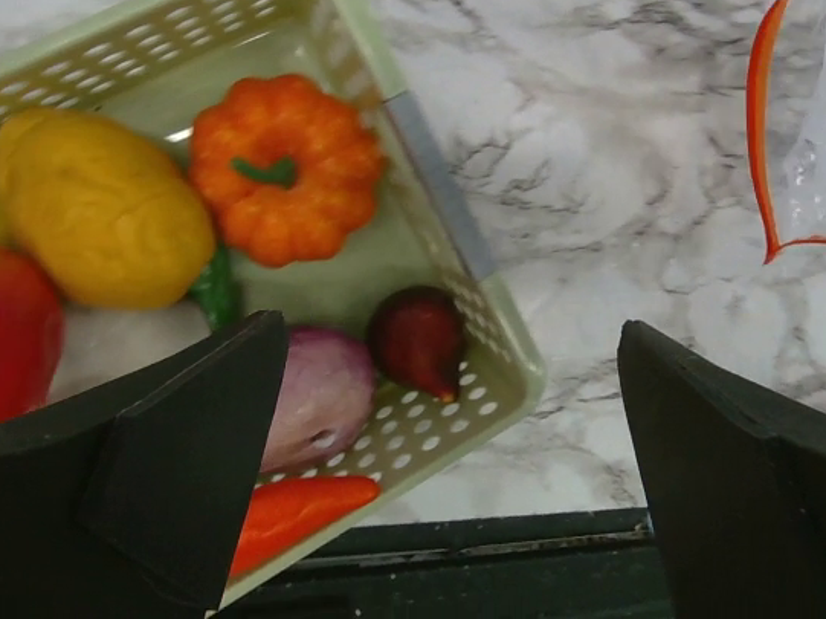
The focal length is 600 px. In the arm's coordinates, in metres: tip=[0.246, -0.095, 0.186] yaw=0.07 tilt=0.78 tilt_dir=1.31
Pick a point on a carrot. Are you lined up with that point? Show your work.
Carrot: pixel (290, 511)
Spot straight below the gripper: (362, 251)
Offset right in the image ~ -0.041 m
Offset up in the image ~ -0.089 m
Image right, in the arm's axes = (cos(yaw), sin(yaw)) = (cos(0.07), sin(0.07)) = (0.998, 0.070)
Image up, in the arm's axes = (-sin(yaw), cos(yaw)) = (-0.070, 0.998)
Move = offset right * image right + offset up * image up = -0.041 * (0.998, 0.070) + (-0.089) * (-0.070, 0.998) = (-0.035, -0.092) m
Goal = tip + move = (0.246, -0.095) + (-0.035, -0.092) = (0.211, -0.187) m
Length of the move = sqrt((-0.035)**2 + (-0.092)**2) = 0.098 m
Lined up (within 0.02 m)? 0.098 >= 0.02, so no
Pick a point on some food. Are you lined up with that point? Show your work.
Food: pixel (287, 167)
Spot straight below the gripper: (362, 251)
Offset right in the image ~ -0.035 m
Offset up in the image ~ 0.043 m
Image right, in the arm's axes = (cos(yaw), sin(yaw)) = (cos(0.07), sin(0.07)) = (0.998, 0.070)
Image up, in the arm's axes = (-sin(yaw), cos(yaw)) = (-0.070, 0.998)
Move = offset right * image right + offset up * image up = -0.035 * (0.998, 0.070) + 0.043 * (-0.070, 0.998) = (-0.038, 0.040) m
Goal = tip + move = (0.246, -0.095) + (-0.038, 0.040) = (0.208, -0.055) m
Length of the move = sqrt((-0.038)**2 + 0.040**2) = 0.055 m
Lined up (within 0.02 m)? 0.055 >= 0.02, so no
